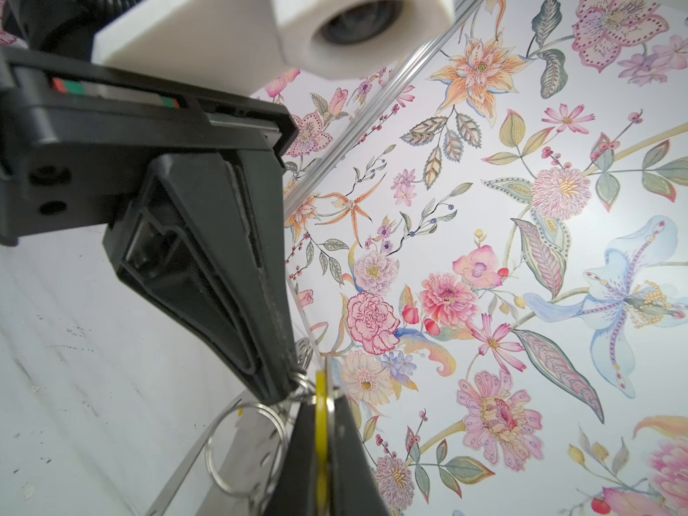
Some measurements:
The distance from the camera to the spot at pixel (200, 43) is 80 mm.
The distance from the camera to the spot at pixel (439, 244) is 692 mm.
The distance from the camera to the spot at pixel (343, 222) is 848 mm.
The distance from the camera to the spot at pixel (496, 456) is 571 mm.
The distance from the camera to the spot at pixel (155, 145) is 73 mm.
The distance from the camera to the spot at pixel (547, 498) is 525 mm.
